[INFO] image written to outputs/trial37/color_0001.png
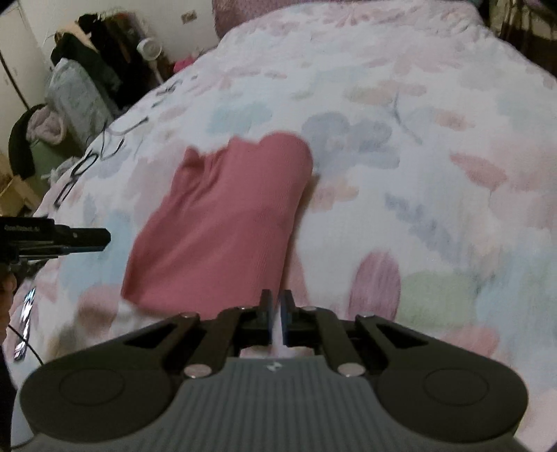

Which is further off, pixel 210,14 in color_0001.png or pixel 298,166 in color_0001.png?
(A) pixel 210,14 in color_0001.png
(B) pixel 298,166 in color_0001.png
A
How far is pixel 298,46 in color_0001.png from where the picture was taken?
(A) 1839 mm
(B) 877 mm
B
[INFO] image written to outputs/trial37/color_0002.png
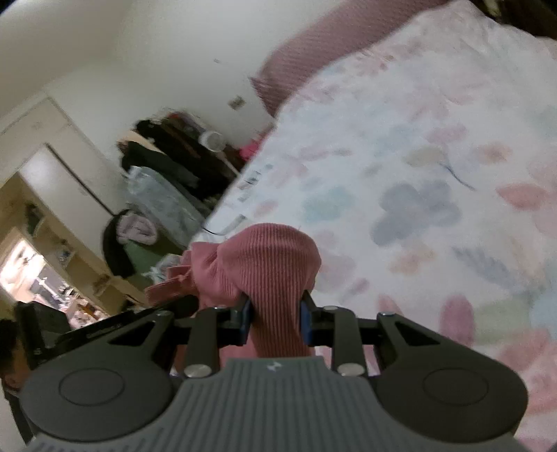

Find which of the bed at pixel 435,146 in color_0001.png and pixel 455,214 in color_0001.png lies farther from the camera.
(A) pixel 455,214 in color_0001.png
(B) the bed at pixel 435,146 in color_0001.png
B
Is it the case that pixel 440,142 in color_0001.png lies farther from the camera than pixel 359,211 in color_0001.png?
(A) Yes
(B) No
A
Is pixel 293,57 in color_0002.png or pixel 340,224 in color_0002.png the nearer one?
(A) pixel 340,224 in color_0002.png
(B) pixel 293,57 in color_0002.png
A
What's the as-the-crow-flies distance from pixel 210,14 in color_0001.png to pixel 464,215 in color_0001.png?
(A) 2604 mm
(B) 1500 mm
A
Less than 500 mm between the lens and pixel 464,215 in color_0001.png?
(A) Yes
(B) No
A
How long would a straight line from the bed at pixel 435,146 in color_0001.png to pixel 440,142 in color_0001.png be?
17 mm
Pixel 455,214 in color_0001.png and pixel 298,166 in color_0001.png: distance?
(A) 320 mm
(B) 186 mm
B
